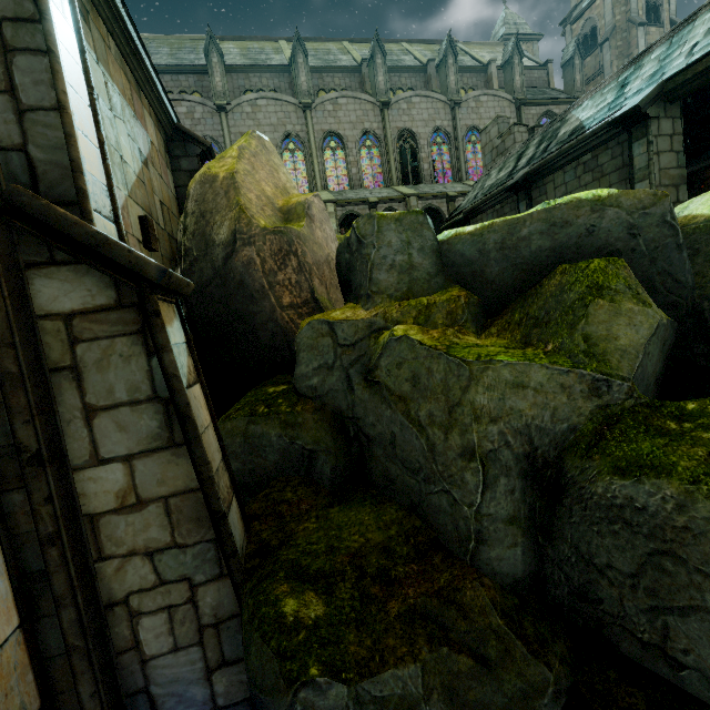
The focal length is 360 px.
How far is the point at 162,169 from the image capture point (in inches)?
307

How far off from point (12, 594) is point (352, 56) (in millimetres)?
40859

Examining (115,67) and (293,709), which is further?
(115,67)

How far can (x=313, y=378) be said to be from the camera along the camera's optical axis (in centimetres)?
441

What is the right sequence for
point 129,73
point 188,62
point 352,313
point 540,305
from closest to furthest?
point 540,305 → point 352,313 → point 129,73 → point 188,62

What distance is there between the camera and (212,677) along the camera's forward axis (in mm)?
2732

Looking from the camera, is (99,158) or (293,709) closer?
(293,709)

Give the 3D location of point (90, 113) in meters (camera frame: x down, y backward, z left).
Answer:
(-1.85, -2.72, 2.03)

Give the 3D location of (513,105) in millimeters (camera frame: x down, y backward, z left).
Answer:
(-21036, -29984, -13352)

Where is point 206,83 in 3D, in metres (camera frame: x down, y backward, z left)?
(-21.36, -27.95, 11.66)

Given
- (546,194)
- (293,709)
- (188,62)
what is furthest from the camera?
(188,62)

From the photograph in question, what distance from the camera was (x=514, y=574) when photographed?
2588 mm

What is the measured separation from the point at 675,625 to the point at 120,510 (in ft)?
11.8

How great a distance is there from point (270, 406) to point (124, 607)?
2392 millimetres

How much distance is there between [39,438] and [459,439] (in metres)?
2.87

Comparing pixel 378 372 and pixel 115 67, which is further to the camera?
pixel 115 67

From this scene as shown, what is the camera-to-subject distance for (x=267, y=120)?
25969 mm

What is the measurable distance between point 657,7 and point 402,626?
161 ft

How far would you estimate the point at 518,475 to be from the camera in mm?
2639

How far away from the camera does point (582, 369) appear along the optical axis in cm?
267

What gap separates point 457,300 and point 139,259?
2945 millimetres

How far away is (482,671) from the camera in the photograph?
7.34ft

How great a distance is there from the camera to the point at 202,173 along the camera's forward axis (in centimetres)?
629
